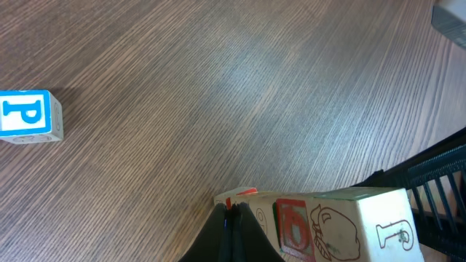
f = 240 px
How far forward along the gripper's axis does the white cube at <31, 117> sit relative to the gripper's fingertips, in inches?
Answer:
2.7 inches more.
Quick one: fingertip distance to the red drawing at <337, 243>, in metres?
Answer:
Estimated at 0.044 metres.
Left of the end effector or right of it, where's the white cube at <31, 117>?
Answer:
I'd say left.
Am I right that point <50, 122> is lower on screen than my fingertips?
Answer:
No.
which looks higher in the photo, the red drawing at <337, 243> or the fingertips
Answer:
The fingertips are higher in the photo.
